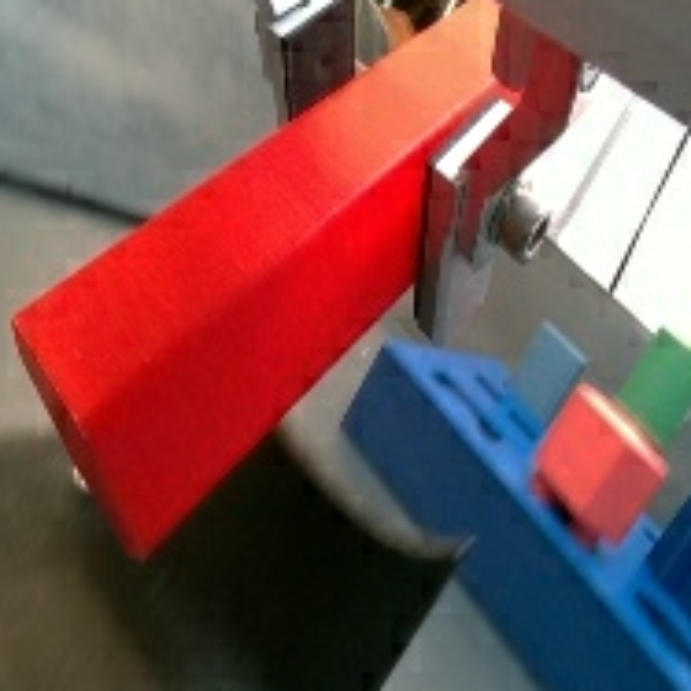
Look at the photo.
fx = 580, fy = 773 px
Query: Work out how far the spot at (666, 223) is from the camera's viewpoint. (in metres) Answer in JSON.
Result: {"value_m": 0.621}
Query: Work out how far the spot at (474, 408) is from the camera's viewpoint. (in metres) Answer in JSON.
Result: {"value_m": 0.371}
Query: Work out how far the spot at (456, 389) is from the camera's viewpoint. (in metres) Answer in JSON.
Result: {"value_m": 0.378}
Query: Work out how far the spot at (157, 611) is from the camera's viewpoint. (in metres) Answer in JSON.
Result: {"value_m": 0.170}
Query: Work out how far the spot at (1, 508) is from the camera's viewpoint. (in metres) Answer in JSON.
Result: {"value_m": 0.161}
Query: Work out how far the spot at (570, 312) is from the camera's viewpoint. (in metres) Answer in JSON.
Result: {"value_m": 0.548}
